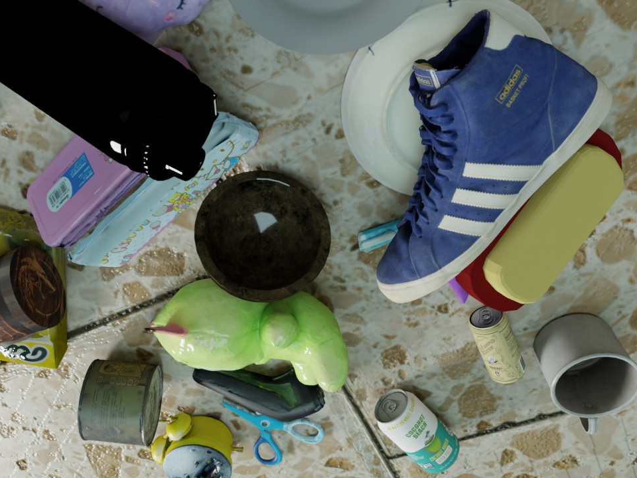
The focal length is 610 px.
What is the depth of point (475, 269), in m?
0.50
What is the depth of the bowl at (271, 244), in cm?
56.2
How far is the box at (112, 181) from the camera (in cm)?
56.5
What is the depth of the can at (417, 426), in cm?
69.5
